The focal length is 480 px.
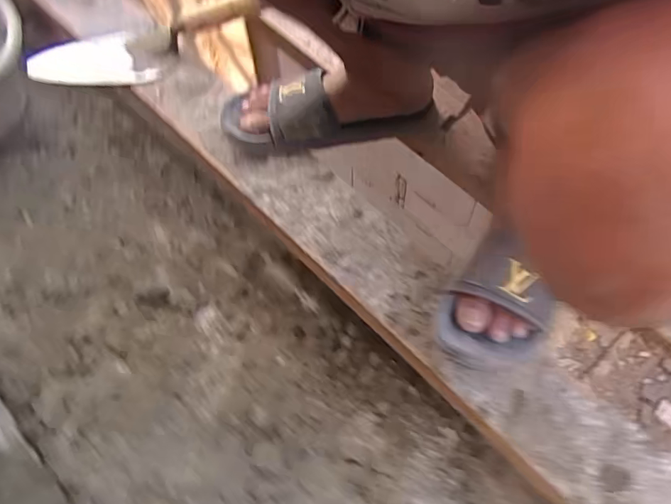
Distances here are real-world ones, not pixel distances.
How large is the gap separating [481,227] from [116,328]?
4.377 feet

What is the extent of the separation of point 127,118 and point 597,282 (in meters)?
0.819

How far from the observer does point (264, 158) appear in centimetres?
60.7

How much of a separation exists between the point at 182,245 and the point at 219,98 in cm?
21.8

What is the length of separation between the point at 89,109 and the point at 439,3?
0.745 meters

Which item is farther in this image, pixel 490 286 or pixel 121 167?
pixel 121 167

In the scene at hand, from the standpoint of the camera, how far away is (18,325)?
0.625 metres

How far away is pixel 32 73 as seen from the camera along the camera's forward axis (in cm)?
63.8

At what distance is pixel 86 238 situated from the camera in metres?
0.716

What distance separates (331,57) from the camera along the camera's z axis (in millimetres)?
689

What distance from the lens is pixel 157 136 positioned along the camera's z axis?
2.696 ft

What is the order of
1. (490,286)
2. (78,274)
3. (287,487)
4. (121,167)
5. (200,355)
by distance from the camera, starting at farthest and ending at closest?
(121,167) → (78,274) → (200,355) → (287,487) → (490,286)

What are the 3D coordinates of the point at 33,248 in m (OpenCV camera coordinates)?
(-0.398, -0.006, 0.696)

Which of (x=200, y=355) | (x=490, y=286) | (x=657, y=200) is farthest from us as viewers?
(x=200, y=355)

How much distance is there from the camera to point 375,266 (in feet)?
1.752

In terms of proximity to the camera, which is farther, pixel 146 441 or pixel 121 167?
pixel 121 167

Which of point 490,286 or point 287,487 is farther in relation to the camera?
point 287,487

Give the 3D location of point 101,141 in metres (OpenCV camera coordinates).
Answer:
(-0.366, -0.176, 0.810)

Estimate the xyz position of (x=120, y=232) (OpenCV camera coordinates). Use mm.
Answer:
(-303, -29, 731)

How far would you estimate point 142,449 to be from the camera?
1.654 ft

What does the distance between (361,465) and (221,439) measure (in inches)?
6.18

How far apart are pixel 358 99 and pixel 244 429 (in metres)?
0.390

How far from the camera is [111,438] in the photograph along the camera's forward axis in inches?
20.16
